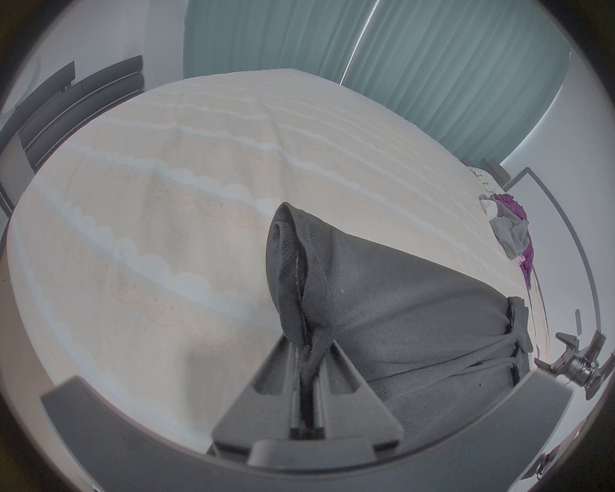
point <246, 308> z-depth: 0.09 meters.
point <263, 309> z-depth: 0.09 meters.
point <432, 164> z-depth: 0.37 meters.
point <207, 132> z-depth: 0.15 meters.
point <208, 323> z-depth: 0.07 meters.
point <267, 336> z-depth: 0.08 meters.
